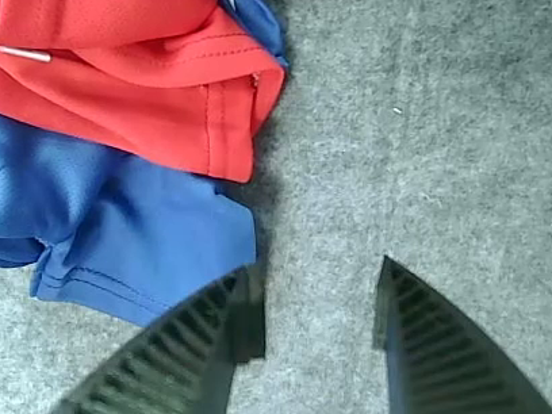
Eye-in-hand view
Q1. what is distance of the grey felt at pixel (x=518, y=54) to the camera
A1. 22 centimetres

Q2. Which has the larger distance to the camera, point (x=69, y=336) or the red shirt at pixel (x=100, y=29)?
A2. Point (x=69, y=336)

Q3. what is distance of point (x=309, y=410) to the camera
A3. 27 centimetres

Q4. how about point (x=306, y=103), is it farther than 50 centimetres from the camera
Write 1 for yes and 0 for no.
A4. 0

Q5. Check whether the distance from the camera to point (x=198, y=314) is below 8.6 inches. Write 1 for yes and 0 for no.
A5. 1

